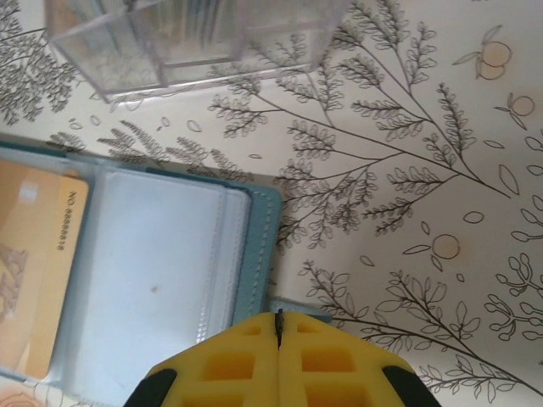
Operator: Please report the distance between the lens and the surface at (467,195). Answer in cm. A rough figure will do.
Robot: It's about 12 centimeters away.
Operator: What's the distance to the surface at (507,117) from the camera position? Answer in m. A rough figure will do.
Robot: Depth: 0.11 meters.
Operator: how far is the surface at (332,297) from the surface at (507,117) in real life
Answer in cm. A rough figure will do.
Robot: It's about 9 centimeters.
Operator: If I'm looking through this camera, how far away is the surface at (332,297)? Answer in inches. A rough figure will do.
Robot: About 5 inches.
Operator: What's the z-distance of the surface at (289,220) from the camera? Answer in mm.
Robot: It's 128 millimeters away.
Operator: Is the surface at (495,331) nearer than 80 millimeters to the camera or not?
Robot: No
